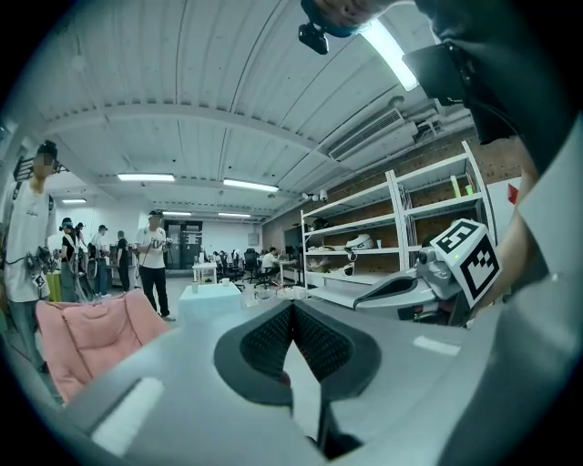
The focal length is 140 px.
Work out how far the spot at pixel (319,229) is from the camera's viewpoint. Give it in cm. 278.8
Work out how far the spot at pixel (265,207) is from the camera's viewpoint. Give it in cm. 552.0
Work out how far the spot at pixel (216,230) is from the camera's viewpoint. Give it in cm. 498.0
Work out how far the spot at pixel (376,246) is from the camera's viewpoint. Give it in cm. 237.8
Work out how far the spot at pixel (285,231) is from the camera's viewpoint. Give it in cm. 443.0
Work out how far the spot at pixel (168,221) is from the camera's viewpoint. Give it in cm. 464.8
